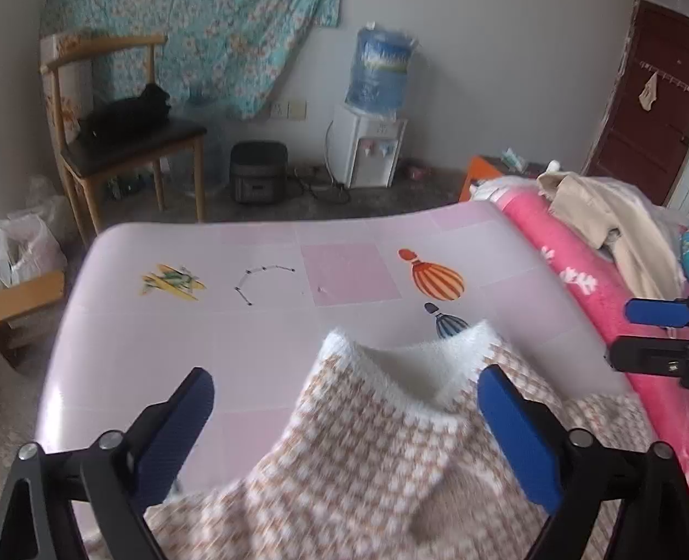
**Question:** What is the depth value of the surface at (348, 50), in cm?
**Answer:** roughly 128.7 cm

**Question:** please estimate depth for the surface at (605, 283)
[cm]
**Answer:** roughly 37.2 cm

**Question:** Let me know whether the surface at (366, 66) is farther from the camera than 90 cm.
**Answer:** yep

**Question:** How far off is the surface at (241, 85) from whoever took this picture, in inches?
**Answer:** roughly 48.9 in

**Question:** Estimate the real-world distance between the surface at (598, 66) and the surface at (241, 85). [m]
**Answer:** roughly 2.483 m

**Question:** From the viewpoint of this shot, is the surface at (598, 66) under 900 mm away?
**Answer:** nope

